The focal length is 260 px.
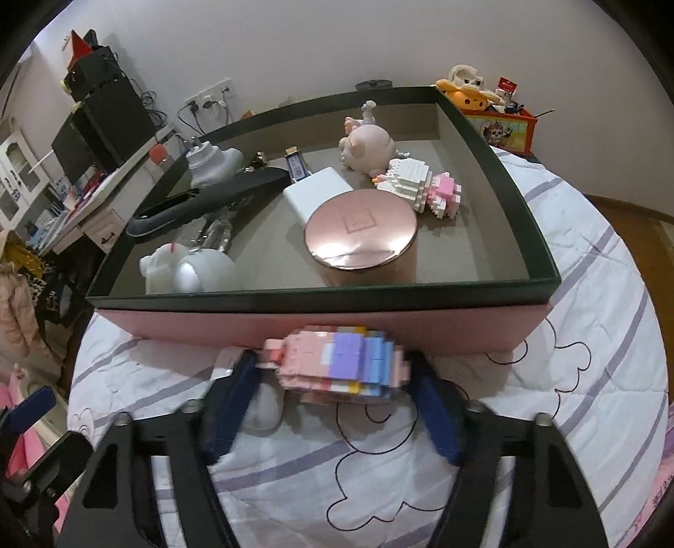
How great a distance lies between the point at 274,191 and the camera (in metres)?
0.22

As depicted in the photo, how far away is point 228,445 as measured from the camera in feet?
0.23

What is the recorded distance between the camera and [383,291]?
7.9 centimetres

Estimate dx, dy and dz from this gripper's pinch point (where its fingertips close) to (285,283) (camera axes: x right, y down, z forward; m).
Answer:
(-0.030, -0.040, 0.031)

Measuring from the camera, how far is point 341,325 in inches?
3.78

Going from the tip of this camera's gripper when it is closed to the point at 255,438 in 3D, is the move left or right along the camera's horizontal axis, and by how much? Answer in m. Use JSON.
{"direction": "left", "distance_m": 0.041}

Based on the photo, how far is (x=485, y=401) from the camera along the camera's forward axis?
9.9cm

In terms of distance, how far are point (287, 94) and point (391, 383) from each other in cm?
108.9

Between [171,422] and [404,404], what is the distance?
0.10 metres

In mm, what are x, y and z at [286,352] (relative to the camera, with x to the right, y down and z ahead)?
(-17, 24, 95)

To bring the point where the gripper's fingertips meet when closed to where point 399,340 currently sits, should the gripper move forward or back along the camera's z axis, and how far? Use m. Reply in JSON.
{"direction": "back", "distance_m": 0.026}

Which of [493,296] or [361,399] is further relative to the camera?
[361,399]

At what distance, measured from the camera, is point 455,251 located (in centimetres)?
14.3

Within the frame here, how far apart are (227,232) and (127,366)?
145mm

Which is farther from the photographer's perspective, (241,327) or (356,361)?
(241,327)

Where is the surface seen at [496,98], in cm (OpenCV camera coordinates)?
(49.6, -57.4, 50.0)

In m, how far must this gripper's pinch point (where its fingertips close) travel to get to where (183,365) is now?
0.10

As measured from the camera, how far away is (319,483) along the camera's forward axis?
9.7 centimetres

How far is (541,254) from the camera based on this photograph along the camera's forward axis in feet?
0.24

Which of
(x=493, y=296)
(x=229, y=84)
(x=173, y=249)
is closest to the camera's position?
(x=493, y=296)

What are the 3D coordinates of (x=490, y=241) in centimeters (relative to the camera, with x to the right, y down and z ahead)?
(8.8, -2.6, 12.3)

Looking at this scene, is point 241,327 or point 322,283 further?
point 322,283

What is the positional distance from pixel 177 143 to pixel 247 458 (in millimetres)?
1316

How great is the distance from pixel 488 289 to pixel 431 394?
42 millimetres

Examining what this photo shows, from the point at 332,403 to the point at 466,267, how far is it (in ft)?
0.34

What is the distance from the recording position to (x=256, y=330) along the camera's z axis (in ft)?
0.36

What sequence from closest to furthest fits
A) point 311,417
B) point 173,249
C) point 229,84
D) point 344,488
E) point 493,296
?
point 493,296
point 344,488
point 311,417
point 173,249
point 229,84
